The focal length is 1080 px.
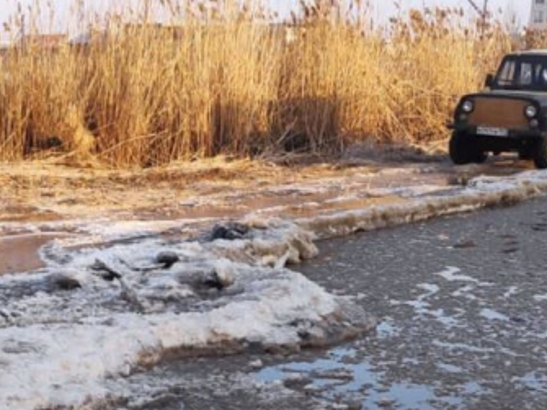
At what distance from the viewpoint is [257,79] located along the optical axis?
15.3 m

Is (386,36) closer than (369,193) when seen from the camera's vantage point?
No

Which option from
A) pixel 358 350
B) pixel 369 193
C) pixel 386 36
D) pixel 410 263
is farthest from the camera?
pixel 386 36

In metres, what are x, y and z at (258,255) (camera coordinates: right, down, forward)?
(-0.11, 0.36, 7.67)

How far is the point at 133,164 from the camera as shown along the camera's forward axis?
13.4m

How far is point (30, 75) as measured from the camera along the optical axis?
1244 centimetres

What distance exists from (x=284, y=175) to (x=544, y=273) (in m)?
6.29

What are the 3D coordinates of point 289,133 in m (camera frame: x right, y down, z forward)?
(0.22, -1.03, 15.89)

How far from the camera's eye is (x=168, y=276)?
6.64 meters

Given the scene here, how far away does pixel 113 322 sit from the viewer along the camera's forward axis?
552 centimetres

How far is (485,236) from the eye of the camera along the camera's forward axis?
31.8 ft

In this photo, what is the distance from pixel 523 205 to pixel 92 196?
4644mm

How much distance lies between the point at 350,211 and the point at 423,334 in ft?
12.6

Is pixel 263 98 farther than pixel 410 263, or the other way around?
pixel 263 98

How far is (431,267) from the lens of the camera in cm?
803

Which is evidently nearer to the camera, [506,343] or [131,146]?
[506,343]

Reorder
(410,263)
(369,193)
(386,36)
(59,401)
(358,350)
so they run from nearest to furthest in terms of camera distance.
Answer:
(59,401)
(358,350)
(410,263)
(369,193)
(386,36)

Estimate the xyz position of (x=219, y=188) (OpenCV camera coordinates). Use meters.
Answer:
(-0.61, -0.18, 12.17)

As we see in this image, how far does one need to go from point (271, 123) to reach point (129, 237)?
25.0 ft

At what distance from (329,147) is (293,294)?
1018 cm

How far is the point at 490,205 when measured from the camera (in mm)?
11741

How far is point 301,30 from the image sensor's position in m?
16.3

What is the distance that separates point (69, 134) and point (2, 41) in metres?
1.33
